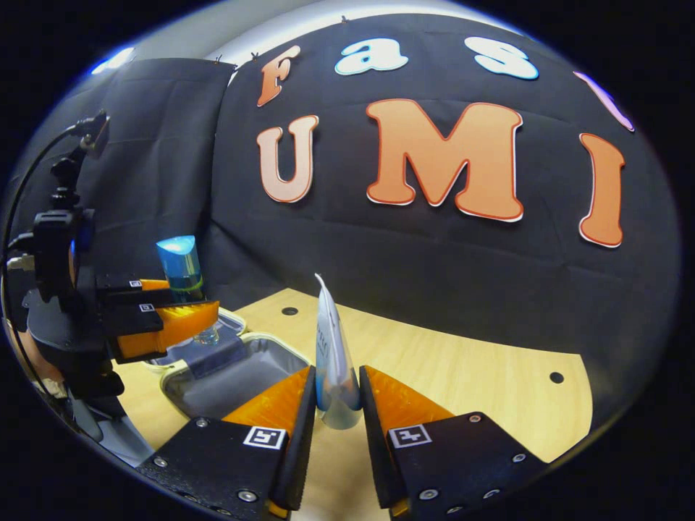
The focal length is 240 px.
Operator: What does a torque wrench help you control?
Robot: It helps you control how tightly a bolt or nut is turned.
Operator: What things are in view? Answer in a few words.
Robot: Grippers, a tube, a blue bottle, a container, a table, wall letters
Operator: Based on this photo, what's the distance between the light wooden table near (469, 376) and pixel (434, 178)? Answer in mm. Format: JSON
Robot: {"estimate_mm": 497}
Operator: How far off is pixel (383, 131) from pixel (356, 255)? Answer in mm. Format: JSON
Robot: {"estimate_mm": 367}
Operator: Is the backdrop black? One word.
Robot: Yes
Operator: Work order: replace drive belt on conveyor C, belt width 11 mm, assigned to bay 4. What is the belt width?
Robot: The belt width is 11 mm.
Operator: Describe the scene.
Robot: A gripper with orange and black fingers holds a pale tube above a light wooden table. On the left, another gripper is by a blue-topped bottle, near an open container. Large decorative letters hang on a black cloth backdrop behind the table.
Operator: Any idea how far pixel (205, 177) is from pixel (191, 128)? Answer in mm. Format: JSON
Robot: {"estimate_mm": 279}
